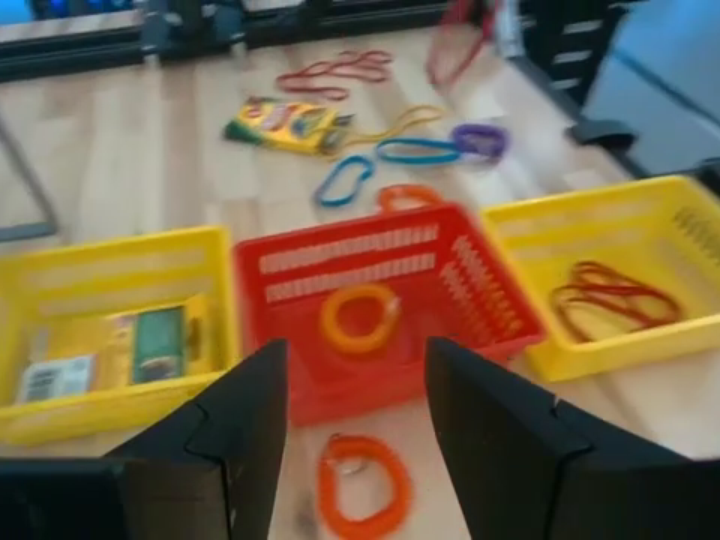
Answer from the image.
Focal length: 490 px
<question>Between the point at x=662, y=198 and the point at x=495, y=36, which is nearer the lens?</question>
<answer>Going with the point at x=662, y=198.</answer>
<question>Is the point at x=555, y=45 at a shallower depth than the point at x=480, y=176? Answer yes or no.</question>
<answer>no</answer>
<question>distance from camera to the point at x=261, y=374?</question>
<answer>The point at x=261, y=374 sits about 3 in away.</answer>
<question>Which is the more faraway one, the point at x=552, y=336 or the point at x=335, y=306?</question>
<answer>The more distant is the point at x=335, y=306.</answer>
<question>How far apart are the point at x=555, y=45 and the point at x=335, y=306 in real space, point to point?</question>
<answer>They're about 24 in apart.</answer>
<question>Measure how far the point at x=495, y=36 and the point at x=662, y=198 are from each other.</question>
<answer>I get 14 in.</answer>
